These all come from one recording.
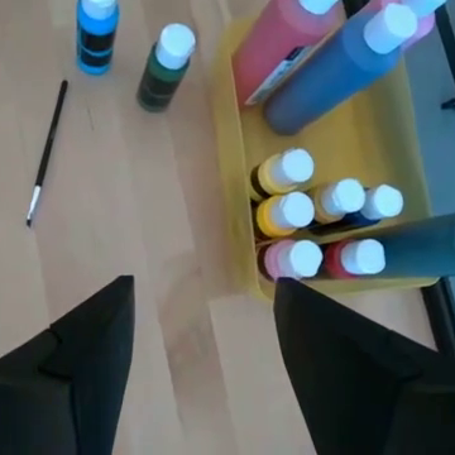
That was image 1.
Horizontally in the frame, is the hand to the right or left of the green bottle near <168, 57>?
right

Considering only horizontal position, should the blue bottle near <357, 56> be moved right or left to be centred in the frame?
left

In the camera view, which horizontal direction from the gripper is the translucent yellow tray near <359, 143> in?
right

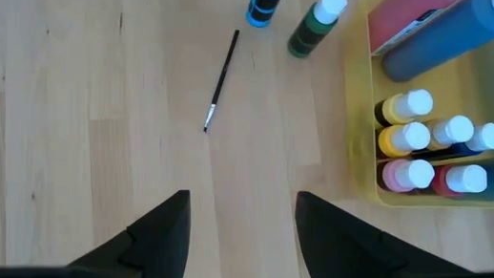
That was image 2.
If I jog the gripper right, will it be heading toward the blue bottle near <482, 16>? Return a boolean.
True

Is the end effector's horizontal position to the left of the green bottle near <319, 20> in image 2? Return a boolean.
True

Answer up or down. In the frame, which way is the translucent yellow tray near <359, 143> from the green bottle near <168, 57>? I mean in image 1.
down

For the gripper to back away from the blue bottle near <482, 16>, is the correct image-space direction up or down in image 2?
down

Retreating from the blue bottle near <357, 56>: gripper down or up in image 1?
down

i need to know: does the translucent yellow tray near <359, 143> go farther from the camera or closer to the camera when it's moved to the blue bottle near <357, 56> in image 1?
closer

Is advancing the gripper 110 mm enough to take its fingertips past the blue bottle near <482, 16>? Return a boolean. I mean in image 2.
False

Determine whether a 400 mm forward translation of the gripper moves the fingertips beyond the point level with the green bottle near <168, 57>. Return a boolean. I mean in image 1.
True

